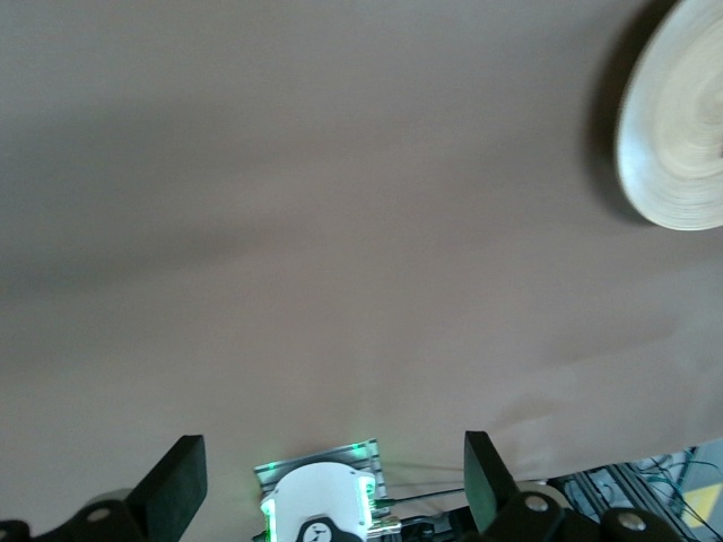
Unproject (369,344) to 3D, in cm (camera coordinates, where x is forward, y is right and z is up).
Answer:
(60.1, 0.7, -9.5)

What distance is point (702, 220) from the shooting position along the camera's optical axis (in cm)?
56.0

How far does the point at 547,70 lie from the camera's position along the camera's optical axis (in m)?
0.458

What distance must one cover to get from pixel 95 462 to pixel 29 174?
0.421 m

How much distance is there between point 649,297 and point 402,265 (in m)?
0.397

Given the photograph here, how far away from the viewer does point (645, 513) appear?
3.80 inches

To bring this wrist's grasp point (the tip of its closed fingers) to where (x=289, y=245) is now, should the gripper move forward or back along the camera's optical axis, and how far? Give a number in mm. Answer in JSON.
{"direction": "forward", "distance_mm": 340}

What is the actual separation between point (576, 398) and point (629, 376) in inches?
3.83

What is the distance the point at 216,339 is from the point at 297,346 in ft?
0.339

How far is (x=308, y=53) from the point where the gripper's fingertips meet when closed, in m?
0.368

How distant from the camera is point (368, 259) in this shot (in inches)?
20.98

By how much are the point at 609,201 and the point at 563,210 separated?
0.210 ft

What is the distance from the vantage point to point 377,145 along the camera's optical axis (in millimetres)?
465

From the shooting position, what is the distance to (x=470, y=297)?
591 mm

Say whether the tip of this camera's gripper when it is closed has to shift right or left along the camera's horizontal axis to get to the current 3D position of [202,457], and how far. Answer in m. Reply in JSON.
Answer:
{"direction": "left", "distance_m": 0.046}

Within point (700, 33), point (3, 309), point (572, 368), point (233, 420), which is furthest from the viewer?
point (572, 368)

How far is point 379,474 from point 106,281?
0.524 meters

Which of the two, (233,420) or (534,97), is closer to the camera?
(534,97)

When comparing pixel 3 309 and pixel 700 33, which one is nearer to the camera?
pixel 700 33

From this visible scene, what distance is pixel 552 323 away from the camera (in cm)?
64.4

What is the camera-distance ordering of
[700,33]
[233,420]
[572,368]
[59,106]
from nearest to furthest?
[59,106], [700,33], [233,420], [572,368]

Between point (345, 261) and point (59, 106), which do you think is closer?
point (59, 106)

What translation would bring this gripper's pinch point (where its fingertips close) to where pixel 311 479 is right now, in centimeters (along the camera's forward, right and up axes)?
(50.9, -7.3, -25.2)

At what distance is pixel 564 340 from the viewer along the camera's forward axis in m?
0.666

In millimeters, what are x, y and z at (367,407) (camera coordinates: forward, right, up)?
(661, 4, -198)

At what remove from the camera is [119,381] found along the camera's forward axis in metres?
0.558

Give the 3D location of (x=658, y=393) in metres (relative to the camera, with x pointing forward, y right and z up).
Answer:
(0.778, 0.526, -0.211)
